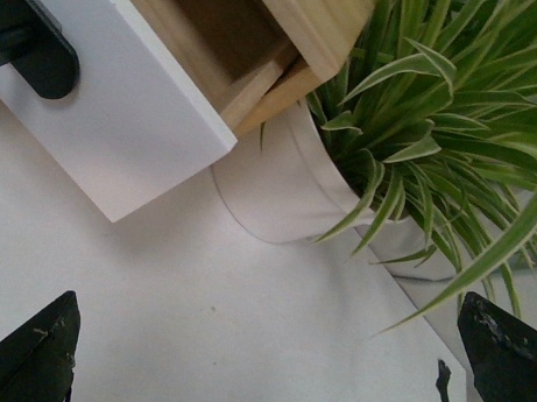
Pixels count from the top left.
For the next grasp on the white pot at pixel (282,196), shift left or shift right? The white pot at pixel (282,196)? right.
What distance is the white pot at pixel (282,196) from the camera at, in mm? Looks like 405 mm.
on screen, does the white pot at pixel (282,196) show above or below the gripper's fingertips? In the photo, the white pot at pixel (282,196) is above the gripper's fingertips.
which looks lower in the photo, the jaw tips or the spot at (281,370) In the photo, the spot at (281,370) appears lower than the jaw tips.
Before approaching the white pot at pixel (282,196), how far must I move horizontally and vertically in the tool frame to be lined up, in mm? It's 43 mm to the right and 130 mm down in the gripper's frame.
